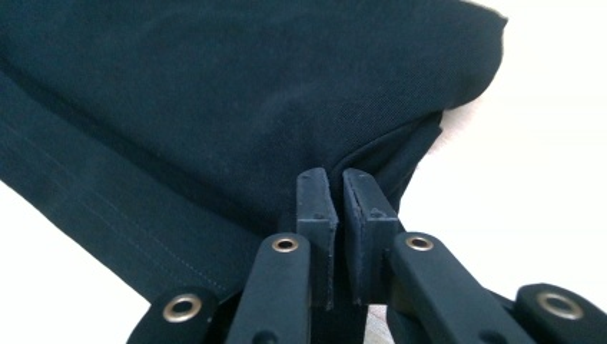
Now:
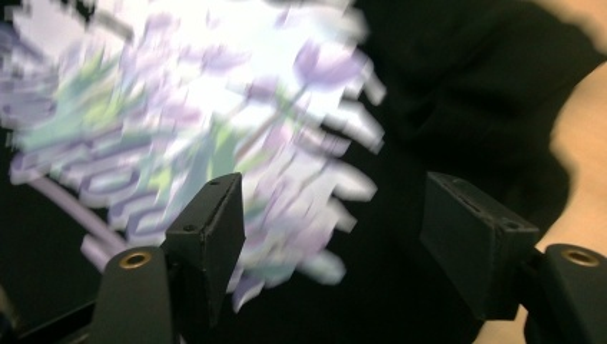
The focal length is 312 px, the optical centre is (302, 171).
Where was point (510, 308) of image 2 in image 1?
on the gripper
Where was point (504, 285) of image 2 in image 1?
on the gripper
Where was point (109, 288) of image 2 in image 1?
on the gripper
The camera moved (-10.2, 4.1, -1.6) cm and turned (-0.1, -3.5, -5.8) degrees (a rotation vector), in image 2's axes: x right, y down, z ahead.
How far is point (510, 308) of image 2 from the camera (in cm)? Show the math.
In image 1: it moves with the camera, so can't triangulate
Depth by eye ≈ 6.8 cm
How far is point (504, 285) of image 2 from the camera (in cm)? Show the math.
In image 1: it moves with the camera, so can't triangulate
Depth by eye ≈ 6.7 cm
